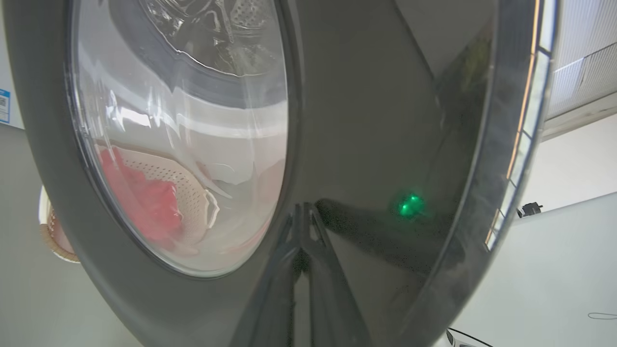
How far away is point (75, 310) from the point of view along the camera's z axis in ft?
1.25

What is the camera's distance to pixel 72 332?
0.37 m

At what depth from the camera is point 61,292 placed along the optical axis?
37.7cm
